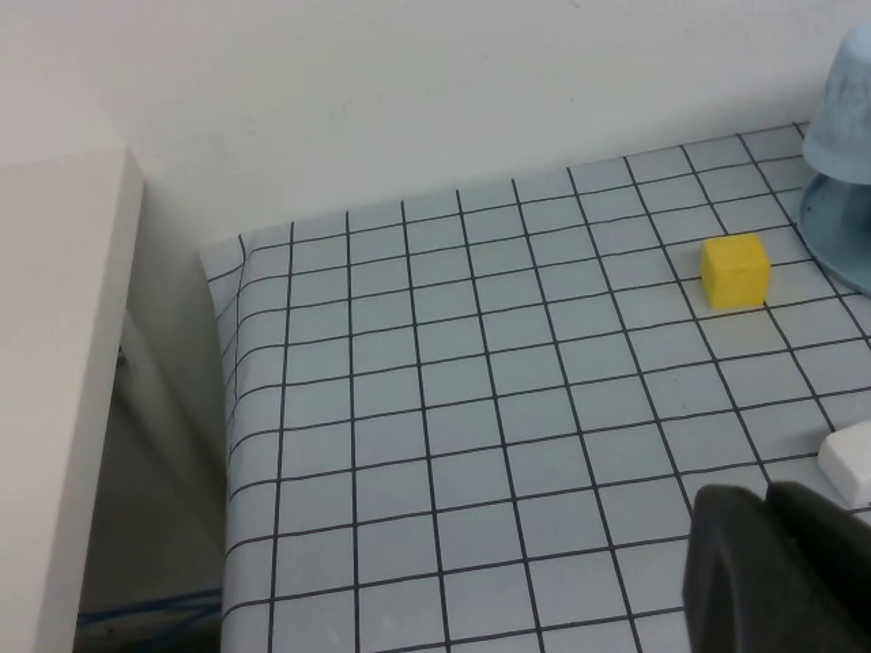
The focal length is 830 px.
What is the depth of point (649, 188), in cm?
69.8
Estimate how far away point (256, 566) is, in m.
0.500
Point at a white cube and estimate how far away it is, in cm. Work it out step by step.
Position in the image: (845, 452)
Opposite edges: (844, 429), (844, 498)
Size in pixels = 498 - 429 = 69 px
True size ≈ 3.9 cm
Distance from the camera = focal length × true size / size in pixels = 830 × 3.9 / 69 = 46.9 cm
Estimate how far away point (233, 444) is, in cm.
58.4
